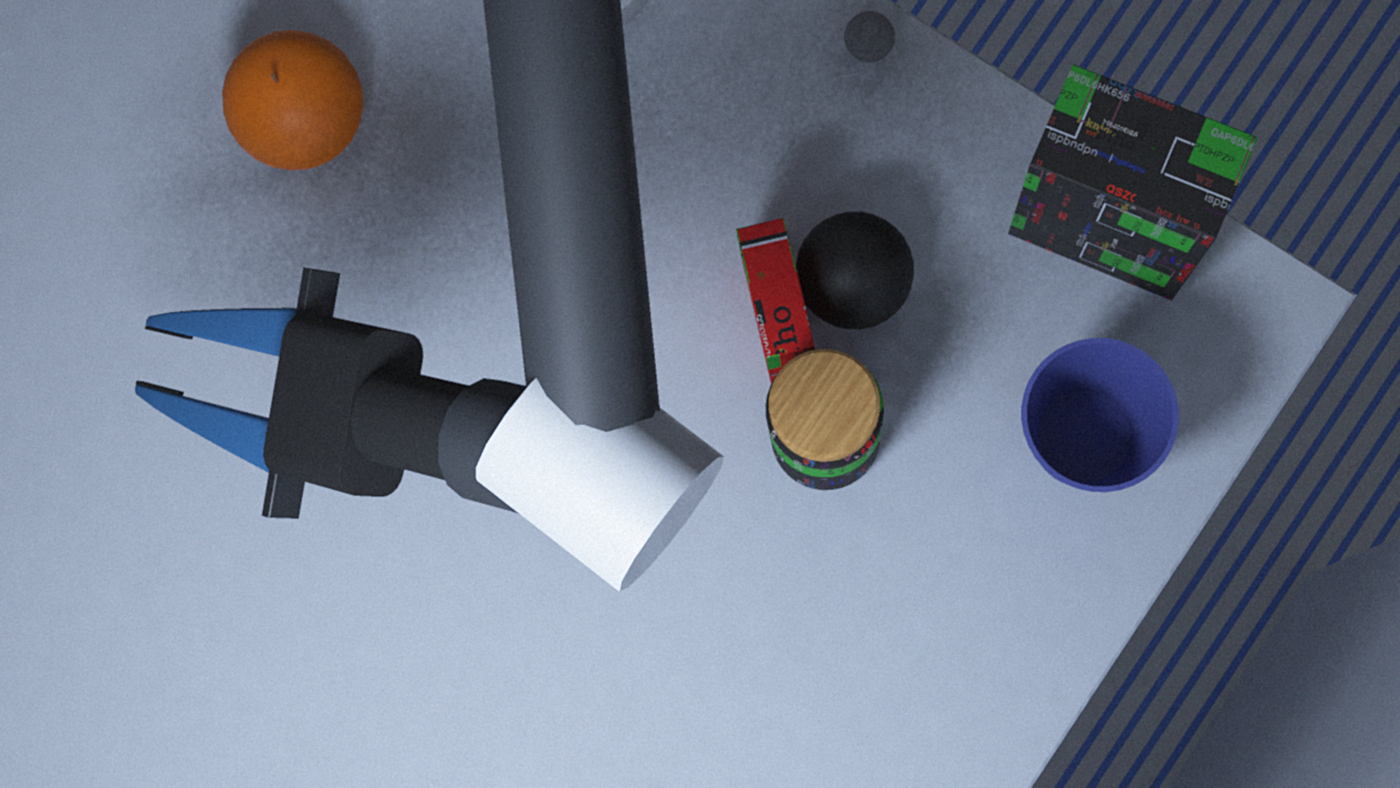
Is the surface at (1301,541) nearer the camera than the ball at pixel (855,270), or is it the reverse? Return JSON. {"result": "ball at pixel (855,270)"}
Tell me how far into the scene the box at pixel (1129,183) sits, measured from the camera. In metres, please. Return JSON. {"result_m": 1.12}
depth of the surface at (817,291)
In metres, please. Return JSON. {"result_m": 1.22}
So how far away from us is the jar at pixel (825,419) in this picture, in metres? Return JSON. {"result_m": 1.14}
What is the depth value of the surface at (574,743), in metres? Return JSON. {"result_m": 1.24}
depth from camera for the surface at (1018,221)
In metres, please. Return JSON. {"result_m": 1.24}
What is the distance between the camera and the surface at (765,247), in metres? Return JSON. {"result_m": 1.20}
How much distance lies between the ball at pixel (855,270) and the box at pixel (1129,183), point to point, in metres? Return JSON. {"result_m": 0.16}
